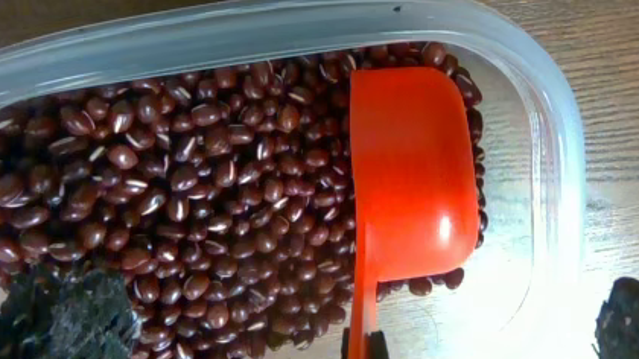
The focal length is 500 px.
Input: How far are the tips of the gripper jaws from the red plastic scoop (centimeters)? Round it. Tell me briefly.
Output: Measured from the fingertips, the red plastic scoop is 4 centimetres away.
